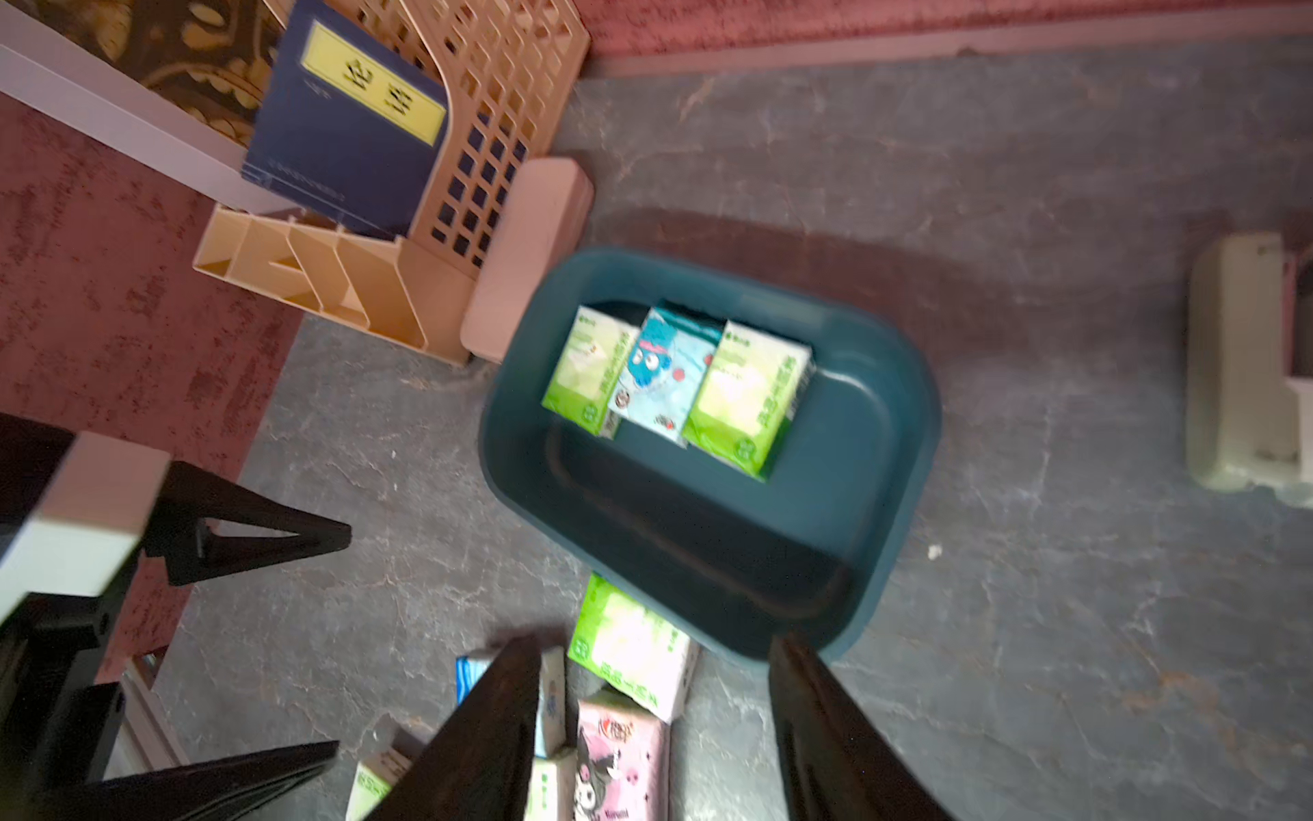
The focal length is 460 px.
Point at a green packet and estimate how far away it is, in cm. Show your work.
Location: (740, 417)
Edge pixels: (722, 461), (774, 336)
Size in pixels = sqrt((774 - 722)^2 + (461 - 336)^2) = 135 px
True size: about 7.3 cm
Distance from the camera = focal length * true size / size in pixels = 460 * 7.3 / 135 = 24.9 cm
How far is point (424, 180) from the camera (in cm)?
38.4
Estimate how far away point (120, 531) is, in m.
0.126
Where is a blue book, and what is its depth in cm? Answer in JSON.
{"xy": [353, 118], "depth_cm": 35.4}
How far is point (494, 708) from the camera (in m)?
0.076
